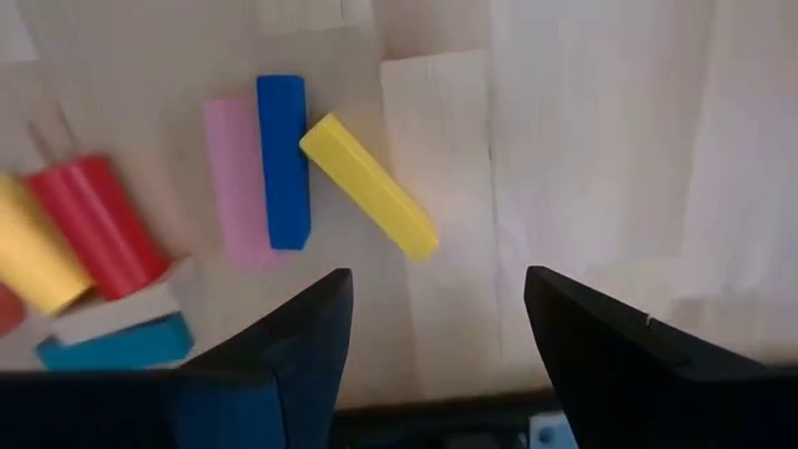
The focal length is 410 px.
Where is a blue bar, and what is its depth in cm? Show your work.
Position in the image: (283, 159)
Endpoints: (279, 75), (290, 249)
Size in the image = sqrt((290 - 279)^2 + (249 - 75)^2) = 174 px
Actual size ≈ 7.2 cm
Distance from the camera = focal length * actual size / size in the image = 410 * 7.2 / 174 = 17.0 cm
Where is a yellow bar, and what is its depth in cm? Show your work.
Position in the image: (368, 185)
Endpoints: (312, 126), (434, 249)
Size in the image = sqrt((434 - 312)^2 + (249 - 126)^2) = 173 px
Actual size ≈ 7.2 cm
Distance from the camera = focal length * actual size / size in the image = 410 * 7.2 / 173 = 17.1 cm
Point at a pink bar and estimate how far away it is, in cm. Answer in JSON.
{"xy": [231, 183], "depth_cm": 18.1}
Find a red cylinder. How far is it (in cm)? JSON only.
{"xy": [96, 225], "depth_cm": 17.0}
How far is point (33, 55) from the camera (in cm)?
16.8
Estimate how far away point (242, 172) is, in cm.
18.0
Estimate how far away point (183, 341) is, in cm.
21.0
